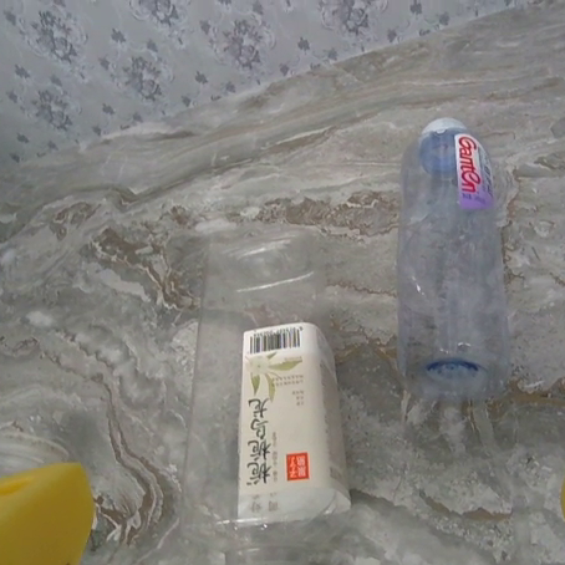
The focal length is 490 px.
(1) Compute the lateral displacement of the labelled bottle at (453, 339) from the center of the fingertips.
1) left by 5.6 centimeters
2) right by 5.6 centimeters
Solution: 2)
(2) Compute the lateral displacement of the white label at (293, 478) from the center of the fingertips.
Solution: Left by 1.2 centimeters
(3) How much reach is still needed along the approach axis to get level with the white label at (293, 478)?
1) 7.8 centimeters
2) 5.0 centimeters
3) 12.3 centimeters
4) 19.2 centimeters
Solution: 1)
